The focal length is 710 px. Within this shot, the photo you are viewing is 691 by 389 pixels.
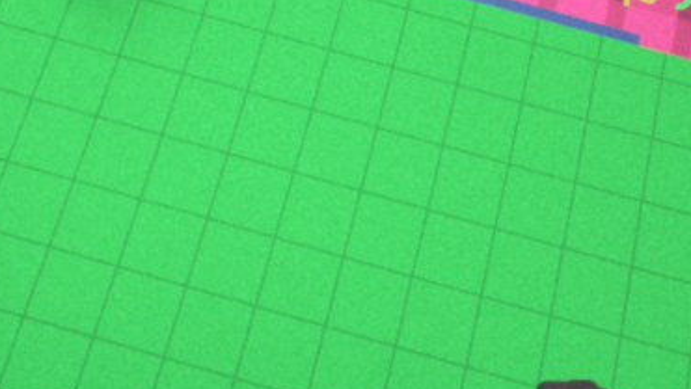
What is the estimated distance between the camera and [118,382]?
0.171 meters

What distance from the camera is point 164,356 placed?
0.173 meters

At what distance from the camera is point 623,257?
0.637ft

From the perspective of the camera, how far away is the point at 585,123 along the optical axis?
0.201 m

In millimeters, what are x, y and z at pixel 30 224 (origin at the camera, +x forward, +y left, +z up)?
(176, 80, -8)

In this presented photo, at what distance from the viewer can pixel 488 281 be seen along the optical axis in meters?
0.188

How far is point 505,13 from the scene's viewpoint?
0.206 metres

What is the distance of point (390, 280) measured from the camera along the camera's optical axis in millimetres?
185

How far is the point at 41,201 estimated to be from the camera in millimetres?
178

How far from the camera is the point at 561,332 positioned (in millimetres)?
188
